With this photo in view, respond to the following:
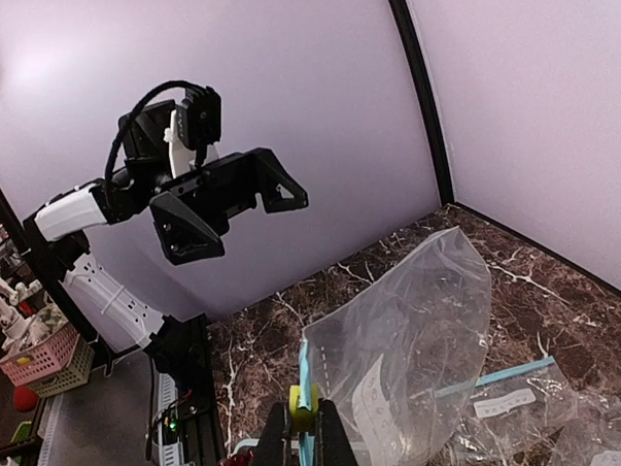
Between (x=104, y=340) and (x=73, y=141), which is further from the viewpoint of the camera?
(x=104, y=340)

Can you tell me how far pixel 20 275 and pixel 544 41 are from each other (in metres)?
1.625

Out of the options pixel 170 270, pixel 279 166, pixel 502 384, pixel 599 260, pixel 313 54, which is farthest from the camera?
pixel 170 270

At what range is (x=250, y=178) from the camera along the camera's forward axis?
351 mm

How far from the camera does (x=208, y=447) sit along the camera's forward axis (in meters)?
0.498

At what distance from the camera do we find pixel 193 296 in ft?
2.664

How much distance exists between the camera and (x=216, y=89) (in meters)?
0.667

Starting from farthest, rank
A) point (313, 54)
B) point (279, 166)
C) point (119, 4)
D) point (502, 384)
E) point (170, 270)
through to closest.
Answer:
point (170, 270) > point (313, 54) > point (119, 4) > point (502, 384) > point (279, 166)

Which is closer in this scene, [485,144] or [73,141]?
[73,141]

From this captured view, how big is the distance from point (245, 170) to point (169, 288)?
1.814ft

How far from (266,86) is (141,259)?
0.470 metres

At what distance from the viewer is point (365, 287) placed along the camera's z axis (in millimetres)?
736

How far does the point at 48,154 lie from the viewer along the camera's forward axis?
58.6cm

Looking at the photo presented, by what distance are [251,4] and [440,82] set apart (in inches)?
18.30

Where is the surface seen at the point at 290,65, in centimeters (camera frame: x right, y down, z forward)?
(-4.1, -35.8, 69.8)

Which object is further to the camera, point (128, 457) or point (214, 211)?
point (128, 457)

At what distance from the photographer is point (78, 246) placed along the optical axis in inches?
20.51

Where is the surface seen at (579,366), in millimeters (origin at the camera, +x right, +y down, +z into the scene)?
(398, 195, 391)

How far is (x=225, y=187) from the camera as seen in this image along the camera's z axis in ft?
1.115

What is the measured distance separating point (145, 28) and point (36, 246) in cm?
46.3

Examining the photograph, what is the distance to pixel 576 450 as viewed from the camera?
11.65 inches

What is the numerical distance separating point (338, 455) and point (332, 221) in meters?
0.802

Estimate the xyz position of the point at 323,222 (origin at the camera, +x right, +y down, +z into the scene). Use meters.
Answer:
(0.032, -0.026, 0.854)
